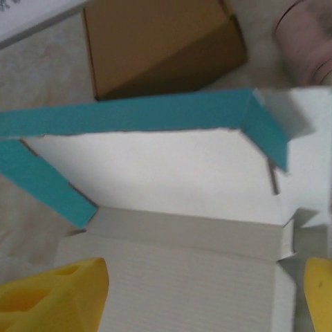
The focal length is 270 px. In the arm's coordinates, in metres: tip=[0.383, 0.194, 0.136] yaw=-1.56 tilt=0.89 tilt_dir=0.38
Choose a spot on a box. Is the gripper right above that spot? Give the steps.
Box: at (184, 159)
Going straight down, the gripper lands at: (274, 271)
Gap right in the picture ≈ -0.035 m
Gap up in the picture ≈ 0.064 m
Picture right, in the arm's axes = (cos(yaw), sin(yaw)) = (cos(-1.56), sin(-1.56)) = (0.011, -1.000)
Picture up, in the arm's axes = (-sin(yaw), cos(yaw)) = (1.000, 0.011)
Move = gap right · picture right + gap up · picture up = -0.035 · (0.011, -1.000) + 0.064 · (1.000, 0.011) = (0.064, 0.036) m
Goal = tip + move = (0.383, 0.194) + (0.064, 0.036) = (0.447, 0.230) m
Distance to move = √(0.064² + 0.036²) = 0.073 m
Lined up (within 0.02 m)? 0.073 ≥ 0.02, so no
